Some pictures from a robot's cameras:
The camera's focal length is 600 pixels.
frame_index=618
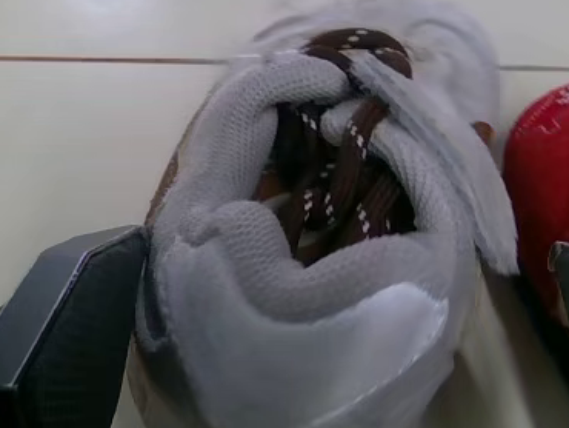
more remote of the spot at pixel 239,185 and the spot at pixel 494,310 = The spot at pixel 494,310
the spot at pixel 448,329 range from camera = 85 mm
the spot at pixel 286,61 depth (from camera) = 105 mm
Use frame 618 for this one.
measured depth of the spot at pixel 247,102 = 102 mm
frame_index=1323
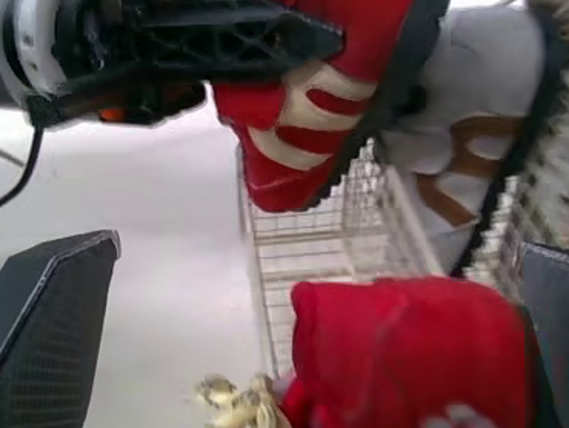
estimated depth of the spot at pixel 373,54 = 197 mm
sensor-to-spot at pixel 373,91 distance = 207 mm
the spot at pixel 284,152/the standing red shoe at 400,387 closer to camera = The standing red shoe at 400,387
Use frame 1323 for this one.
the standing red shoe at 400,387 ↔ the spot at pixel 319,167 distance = 104 mm
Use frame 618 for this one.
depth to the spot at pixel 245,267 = 83 mm
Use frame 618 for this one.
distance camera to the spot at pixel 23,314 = 67 mm
